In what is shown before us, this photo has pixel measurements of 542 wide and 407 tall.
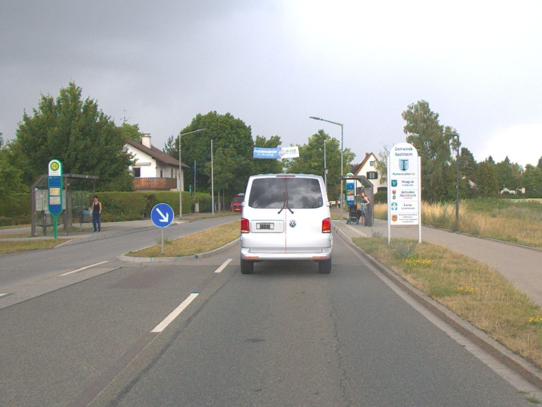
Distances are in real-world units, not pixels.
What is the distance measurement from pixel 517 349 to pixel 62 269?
36.1ft

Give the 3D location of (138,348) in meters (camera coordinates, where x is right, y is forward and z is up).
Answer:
(-1.34, 6.63, -1.40)

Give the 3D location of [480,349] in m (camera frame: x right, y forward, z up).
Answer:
(2.13, 6.41, -1.41)

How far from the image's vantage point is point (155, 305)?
9272 millimetres

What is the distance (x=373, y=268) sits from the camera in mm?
13873

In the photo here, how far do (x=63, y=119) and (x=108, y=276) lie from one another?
20.7 meters

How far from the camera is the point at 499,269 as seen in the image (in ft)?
40.6

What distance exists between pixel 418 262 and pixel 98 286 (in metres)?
6.13

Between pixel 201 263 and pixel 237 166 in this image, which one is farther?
pixel 237 166

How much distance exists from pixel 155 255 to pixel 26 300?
600 cm

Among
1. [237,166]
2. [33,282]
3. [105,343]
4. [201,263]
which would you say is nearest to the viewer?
[105,343]

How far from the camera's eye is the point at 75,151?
3163cm

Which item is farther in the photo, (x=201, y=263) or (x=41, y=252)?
(x=41, y=252)

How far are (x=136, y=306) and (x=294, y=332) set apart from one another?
2.88m

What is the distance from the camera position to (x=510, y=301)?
8600mm

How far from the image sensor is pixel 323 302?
9522 millimetres

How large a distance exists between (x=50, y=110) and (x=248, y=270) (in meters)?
23.8

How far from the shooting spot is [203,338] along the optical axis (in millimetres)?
7123

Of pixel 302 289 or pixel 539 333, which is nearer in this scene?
pixel 539 333

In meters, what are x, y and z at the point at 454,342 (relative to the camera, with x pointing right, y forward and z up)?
(1.95, 6.73, -1.41)

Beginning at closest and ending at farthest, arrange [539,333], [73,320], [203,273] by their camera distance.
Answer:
[539,333]
[73,320]
[203,273]

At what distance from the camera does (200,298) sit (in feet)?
32.4

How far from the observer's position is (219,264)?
14.8 meters
